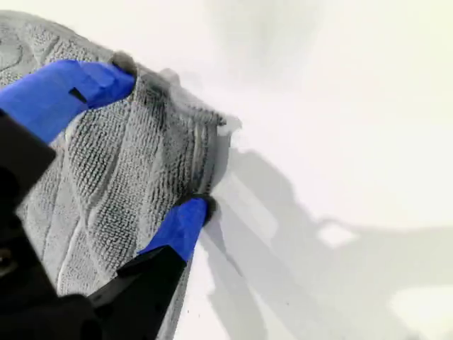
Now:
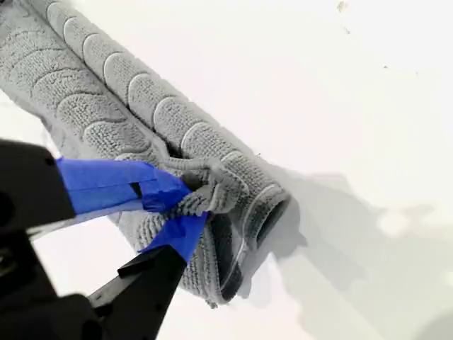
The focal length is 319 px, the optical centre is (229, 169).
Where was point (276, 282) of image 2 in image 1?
out of view
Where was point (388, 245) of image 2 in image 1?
out of view
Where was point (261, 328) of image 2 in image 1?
out of view
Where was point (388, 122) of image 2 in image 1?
out of view
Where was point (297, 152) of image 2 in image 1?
out of view
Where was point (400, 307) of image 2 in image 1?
out of view
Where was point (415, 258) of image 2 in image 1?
out of view
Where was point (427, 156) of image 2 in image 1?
out of view
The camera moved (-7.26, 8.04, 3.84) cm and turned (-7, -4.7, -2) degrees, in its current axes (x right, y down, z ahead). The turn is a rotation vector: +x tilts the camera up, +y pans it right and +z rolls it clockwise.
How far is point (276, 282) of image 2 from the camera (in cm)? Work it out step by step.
In image 1: out of view, so can't triangulate
Estimated depth ~ 16.3 cm
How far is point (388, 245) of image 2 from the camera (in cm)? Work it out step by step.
In image 1: out of view, so can't triangulate
Estimated depth ~ 12.9 cm
